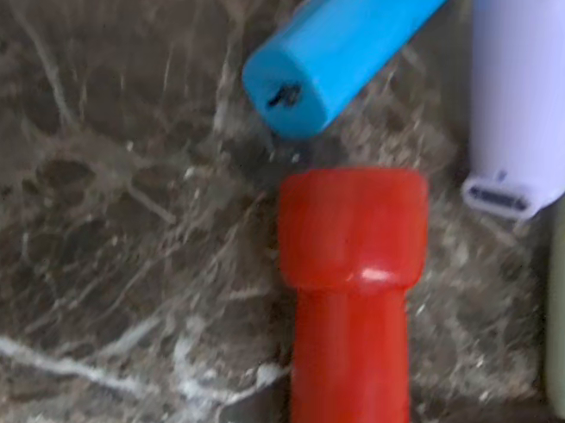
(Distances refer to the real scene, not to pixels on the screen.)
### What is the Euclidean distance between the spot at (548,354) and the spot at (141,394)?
Roughly 173 mm.

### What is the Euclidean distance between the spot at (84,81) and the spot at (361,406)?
Roughly 122 mm.

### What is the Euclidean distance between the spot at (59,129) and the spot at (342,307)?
Roughly 96 mm.

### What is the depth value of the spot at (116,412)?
Approximately 166 mm.

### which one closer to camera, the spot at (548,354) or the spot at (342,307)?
The spot at (342,307) is nearer the lens.

